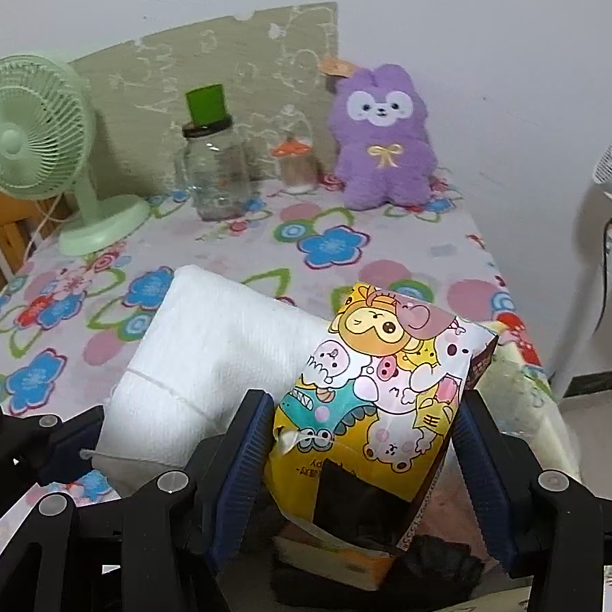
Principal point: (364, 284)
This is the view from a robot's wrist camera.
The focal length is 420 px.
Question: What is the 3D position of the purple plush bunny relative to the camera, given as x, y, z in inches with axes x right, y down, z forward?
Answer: [0.9, -9.4, 20.7]

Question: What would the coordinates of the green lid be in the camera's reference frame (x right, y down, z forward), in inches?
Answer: [-7.9, -9.7, 18.5]

